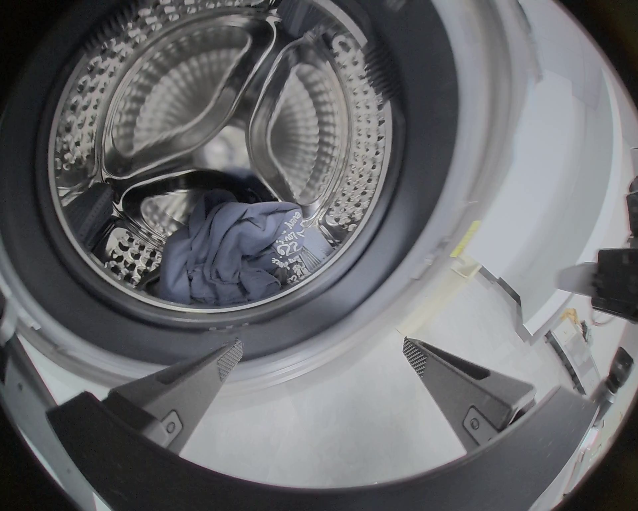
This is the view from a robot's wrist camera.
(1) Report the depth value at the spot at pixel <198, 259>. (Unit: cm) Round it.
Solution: about 21 centimeters
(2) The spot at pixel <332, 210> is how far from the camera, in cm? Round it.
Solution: about 40 centimeters
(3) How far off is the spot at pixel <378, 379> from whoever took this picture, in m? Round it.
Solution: about 0.45 meters
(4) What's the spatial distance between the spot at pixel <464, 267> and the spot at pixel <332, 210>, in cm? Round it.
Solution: about 70 centimeters
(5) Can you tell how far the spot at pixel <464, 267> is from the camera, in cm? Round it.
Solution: about 64 centimeters
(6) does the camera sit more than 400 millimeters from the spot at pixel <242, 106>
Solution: no
